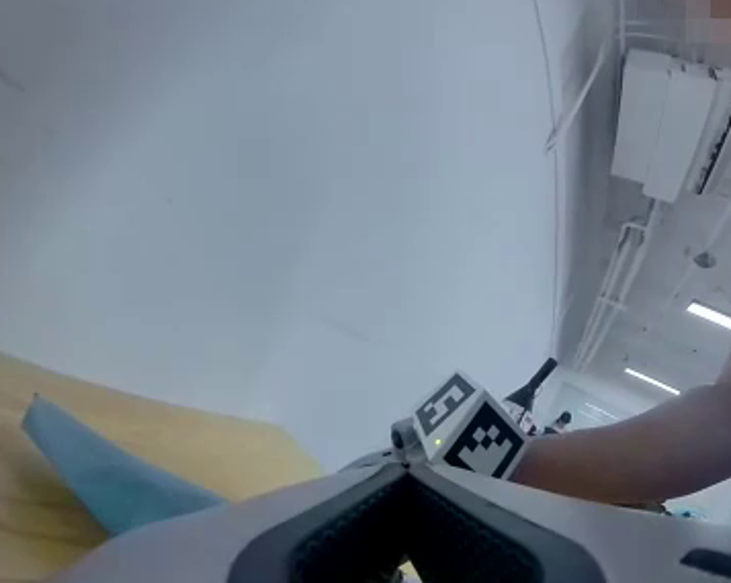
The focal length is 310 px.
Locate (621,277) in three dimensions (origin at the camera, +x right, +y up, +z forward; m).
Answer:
(2.468, 0.170, 2.413)

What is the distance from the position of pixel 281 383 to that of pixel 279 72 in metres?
0.512

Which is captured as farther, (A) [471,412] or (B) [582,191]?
(B) [582,191]

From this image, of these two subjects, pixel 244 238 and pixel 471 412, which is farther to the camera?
pixel 244 238

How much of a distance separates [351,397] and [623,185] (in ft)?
9.838

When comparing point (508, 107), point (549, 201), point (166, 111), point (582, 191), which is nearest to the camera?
point (166, 111)

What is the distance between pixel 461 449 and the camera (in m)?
0.191

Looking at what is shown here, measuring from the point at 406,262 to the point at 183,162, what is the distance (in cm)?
49.8

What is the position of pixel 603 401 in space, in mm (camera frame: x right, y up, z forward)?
(4966, -2323, 5150)

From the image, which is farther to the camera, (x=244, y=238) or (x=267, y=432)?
(x=267, y=432)

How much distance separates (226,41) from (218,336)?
402 mm

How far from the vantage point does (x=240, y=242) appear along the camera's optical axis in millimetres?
434

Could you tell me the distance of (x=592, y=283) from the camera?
358.4 cm

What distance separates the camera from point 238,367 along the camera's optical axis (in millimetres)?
495

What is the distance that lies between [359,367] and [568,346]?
5.697 m

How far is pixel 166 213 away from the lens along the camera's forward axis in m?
0.352

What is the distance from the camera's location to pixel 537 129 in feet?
3.293

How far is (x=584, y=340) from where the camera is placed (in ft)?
13.640

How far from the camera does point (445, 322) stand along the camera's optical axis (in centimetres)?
96.8

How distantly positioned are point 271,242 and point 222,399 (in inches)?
10.87

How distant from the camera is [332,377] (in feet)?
2.189

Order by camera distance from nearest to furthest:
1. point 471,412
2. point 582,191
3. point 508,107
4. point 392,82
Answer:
1. point 471,412
2. point 392,82
3. point 508,107
4. point 582,191

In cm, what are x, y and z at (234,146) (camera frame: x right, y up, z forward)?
(-17.4, 19.0, 37.9)
